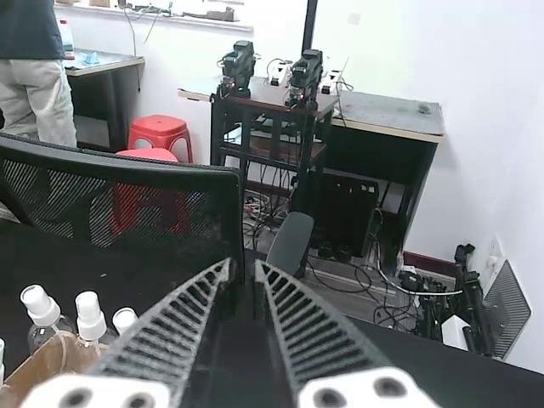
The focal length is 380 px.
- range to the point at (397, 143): 1.49 m
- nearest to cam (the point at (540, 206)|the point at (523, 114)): the point at (540, 206)
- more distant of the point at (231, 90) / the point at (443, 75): the point at (443, 75)
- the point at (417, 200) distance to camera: 1.59 m
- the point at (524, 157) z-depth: 1.27 m
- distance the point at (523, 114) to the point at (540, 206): 0.43 m
